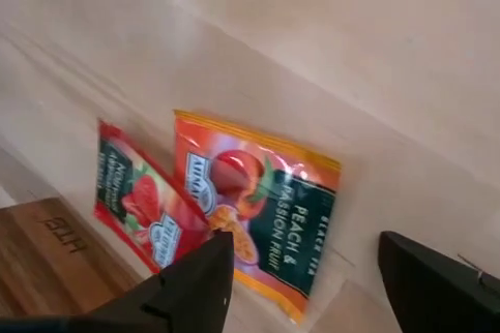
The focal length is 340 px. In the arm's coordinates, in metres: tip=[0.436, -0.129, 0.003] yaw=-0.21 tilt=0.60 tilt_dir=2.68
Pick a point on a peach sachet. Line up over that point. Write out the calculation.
Peach sachet: pixel (259, 211)
Spot straight below the gripper: (317, 242)
Gap right in the picture ≈ -0.022 m
Gap up in the picture ≈ 0.008 m
Picture right, in the arm's axes = (cos(yaw), sin(yaw)) = (cos(-0.21), sin(-0.21)) = (0.978, -0.208)
Picture up, in the arm's axes = (-sin(yaw), cos(yaw)) = (0.208, 0.978)
Move = gap right · picture right + gap up · picture up = -0.022 · (0.978, -0.208) + 0.008 · (0.208, 0.978) = (-0.020, 0.012) m
Target = tip + move = (0.436, -0.129) + (-0.020, 0.012) = (0.416, -0.117) m
Distance to move = √((-0.020)² + 0.012²) = 0.023 m
Already lined up (within 0.02 m)? 0.023 ≥ 0.02, so no
